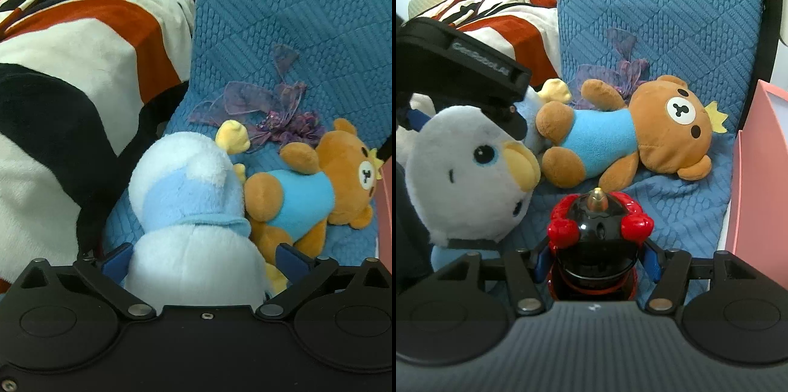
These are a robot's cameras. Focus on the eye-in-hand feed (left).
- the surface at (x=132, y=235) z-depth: 0.272 m
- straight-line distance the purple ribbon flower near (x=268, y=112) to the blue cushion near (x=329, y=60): 0.128 m
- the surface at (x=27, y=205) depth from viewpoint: 0.149 m
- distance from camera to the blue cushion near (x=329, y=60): 0.230 m
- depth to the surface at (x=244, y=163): 0.322 m
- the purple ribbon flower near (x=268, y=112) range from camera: 0.324 m
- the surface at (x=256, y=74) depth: 0.301 m
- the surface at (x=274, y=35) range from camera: 0.248 m
